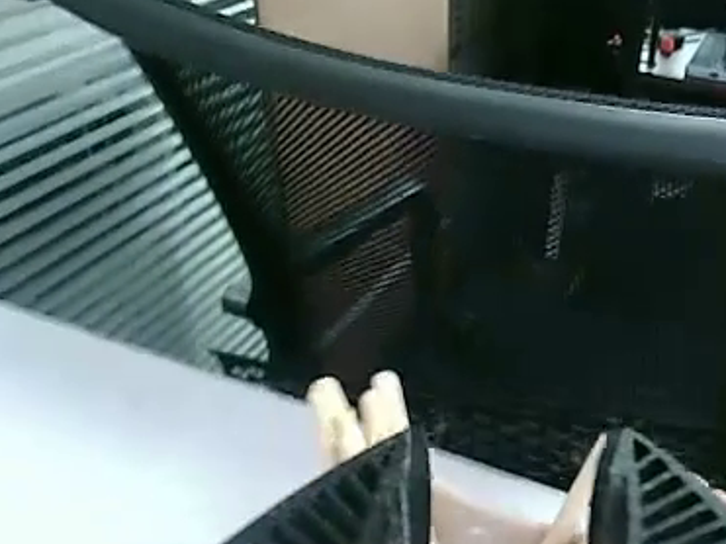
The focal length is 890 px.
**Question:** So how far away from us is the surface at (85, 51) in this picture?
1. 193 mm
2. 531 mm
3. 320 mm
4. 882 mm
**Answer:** 4.

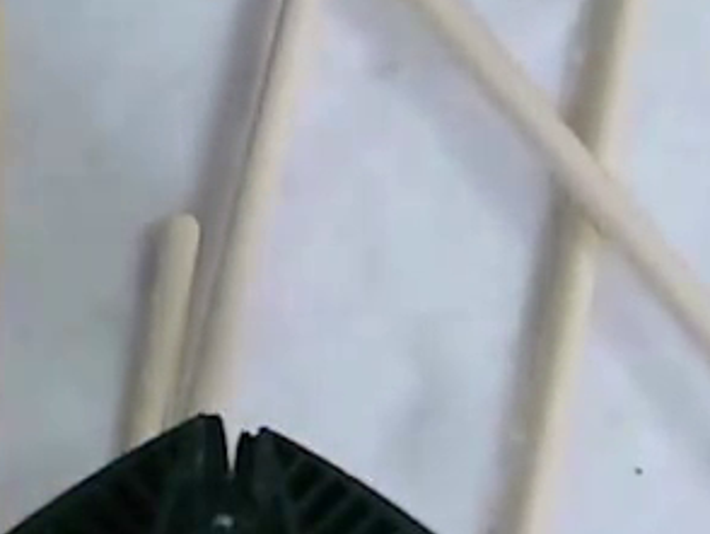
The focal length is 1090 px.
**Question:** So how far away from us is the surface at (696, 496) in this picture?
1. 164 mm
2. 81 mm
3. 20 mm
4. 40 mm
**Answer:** 1.

